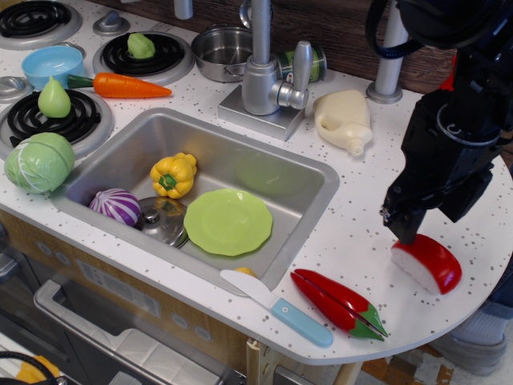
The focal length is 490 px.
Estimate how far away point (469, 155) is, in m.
0.32
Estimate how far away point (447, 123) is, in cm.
31.0
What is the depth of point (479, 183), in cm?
36.2
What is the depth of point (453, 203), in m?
0.39
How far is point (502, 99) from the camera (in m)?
0.28
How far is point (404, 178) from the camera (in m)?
0.34
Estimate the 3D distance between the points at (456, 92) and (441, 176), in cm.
6.2
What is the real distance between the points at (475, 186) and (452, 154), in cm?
6.2
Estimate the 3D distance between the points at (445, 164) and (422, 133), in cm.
2.7
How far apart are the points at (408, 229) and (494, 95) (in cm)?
11.5
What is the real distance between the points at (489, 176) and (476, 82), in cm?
10.6
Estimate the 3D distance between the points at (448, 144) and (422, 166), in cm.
3.2
